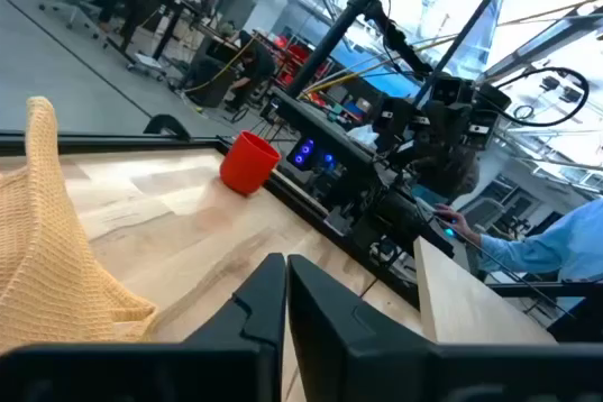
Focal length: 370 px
- object width the red mug: 0.084 m
- camera range to the red mug: 0.627 m
